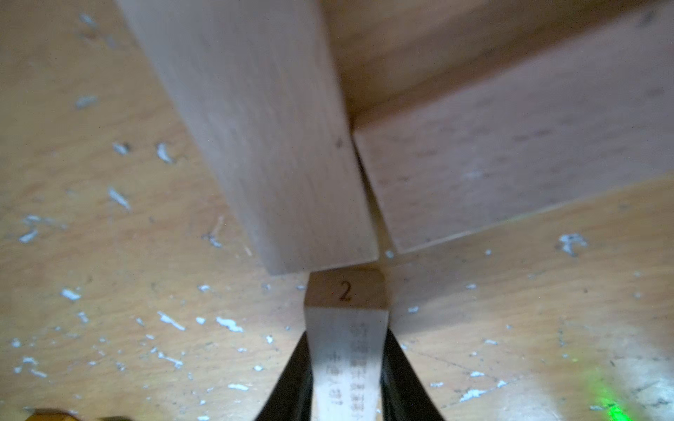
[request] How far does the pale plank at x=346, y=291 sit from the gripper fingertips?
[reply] About 4cm.
